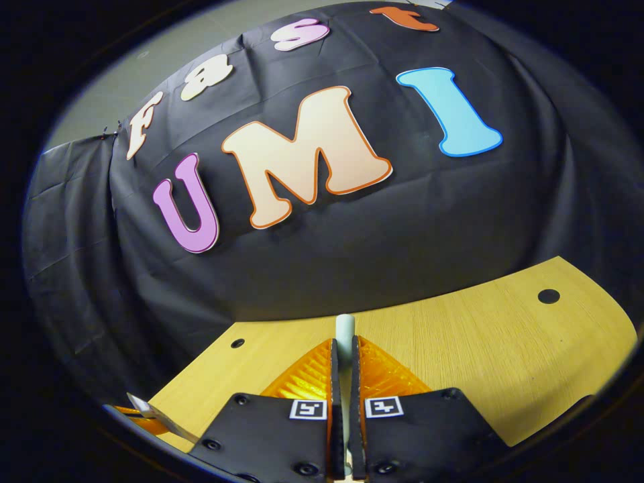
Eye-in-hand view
**Compare the depth of the spot at pixel x=320, y=296 and the spot at pixel x=479, y=255. Which is farther?**
the spot at pixel x=320, y=296

**Is the gap between the camera and the spot at pixel x=446, y=190 smaller than 31 centimeters?**
no

**Which is nearest the camera out of the spot at pixel x=251, y=170 and the spot at pixel x=437, y=221?**
the spot at pixel x=437, y=221

**Does the spot at pixel x=231, y=293 or the spot at pixel x=347, y=233 sit farther from the camera?**
the spot at pixel x=231, y=293

